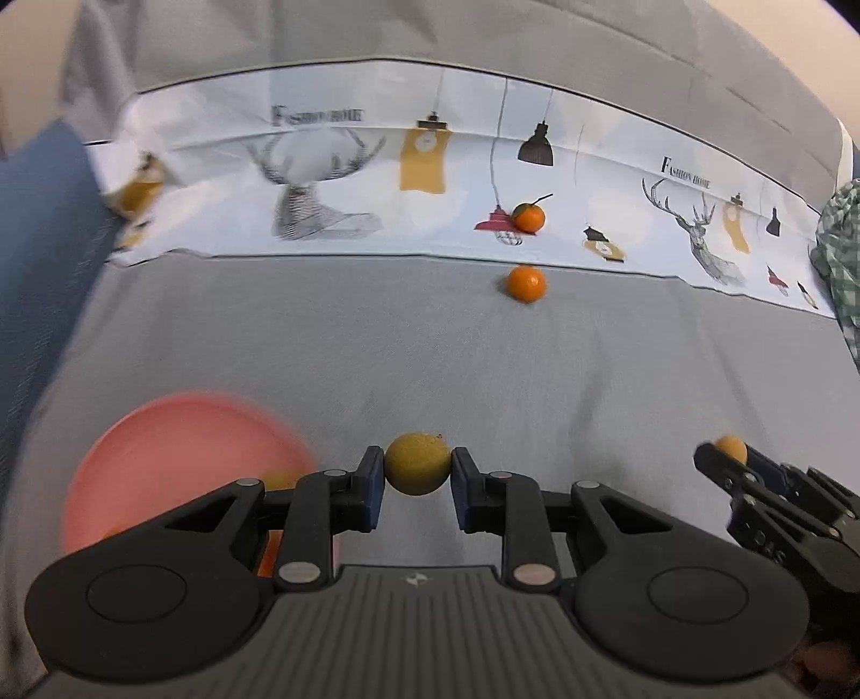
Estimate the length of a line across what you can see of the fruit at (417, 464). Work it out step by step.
Physical size: about 2.3 cm
Opposite edges: (417, 432), (417, 495)
Apparent size = 495 - 432 = 63 px
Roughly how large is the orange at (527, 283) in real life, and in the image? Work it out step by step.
Physical size: about 3.7 cm
Opposite edges: (527, 265), (527, 302)
Apparent size = 302 - 265 = 37 px
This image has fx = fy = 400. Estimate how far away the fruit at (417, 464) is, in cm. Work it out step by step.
Depth = focal length * physical size / apparent size = 400 * 2.3 / 63 = 14.6 cm
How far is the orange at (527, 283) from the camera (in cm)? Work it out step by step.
Depth = focal length * physical size / apparent size = 400 * 3.7 / 37 = 40.0 cm
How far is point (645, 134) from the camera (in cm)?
48.9
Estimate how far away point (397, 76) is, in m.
0.393
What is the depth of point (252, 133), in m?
0.425
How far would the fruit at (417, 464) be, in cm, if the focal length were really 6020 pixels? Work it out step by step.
Depth = focal length * physical size / apparent size = 6020 * 2.3 / 63 = 219.8 cm
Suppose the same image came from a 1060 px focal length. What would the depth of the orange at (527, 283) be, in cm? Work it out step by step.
Depth = focal length * physical size / apparent size = 1060 * 3.7 / 37 = 106.0 cm
